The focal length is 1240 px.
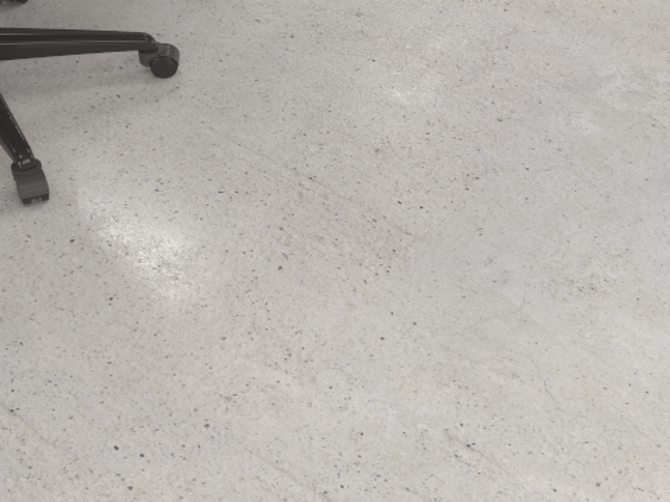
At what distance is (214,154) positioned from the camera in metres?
2.25

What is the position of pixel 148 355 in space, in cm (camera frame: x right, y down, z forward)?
(-27, 16, 184)

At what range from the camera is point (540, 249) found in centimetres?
204

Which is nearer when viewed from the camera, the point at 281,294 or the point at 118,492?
the point at 118,492

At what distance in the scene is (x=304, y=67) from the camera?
248 centimetres

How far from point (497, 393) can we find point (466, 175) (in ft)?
1.77

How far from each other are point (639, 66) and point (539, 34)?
0.75 ft

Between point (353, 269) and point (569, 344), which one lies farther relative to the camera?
point (353, 269)

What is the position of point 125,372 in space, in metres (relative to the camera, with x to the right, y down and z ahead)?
(-0.30, 0.18, 1.82)

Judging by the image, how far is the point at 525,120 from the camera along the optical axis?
2337 millimetres

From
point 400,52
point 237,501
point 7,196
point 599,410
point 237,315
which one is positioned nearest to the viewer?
point 237,501

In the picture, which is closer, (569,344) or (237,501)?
(237,501)

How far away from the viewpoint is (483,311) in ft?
6.31

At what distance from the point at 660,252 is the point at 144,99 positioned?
1011 millimetres

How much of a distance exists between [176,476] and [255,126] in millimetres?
844

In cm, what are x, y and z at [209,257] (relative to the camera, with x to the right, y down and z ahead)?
(-20, 1, 202)

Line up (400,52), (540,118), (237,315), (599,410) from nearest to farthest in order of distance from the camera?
(599,410) → (237,315) → (540,118) → (400,52)

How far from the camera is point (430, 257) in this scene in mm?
2021

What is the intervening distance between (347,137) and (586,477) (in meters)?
0.87

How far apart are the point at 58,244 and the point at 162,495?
57cm

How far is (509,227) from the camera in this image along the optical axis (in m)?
2.08

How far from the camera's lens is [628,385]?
5.89 feet

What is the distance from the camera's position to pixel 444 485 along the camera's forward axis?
165 centimetres
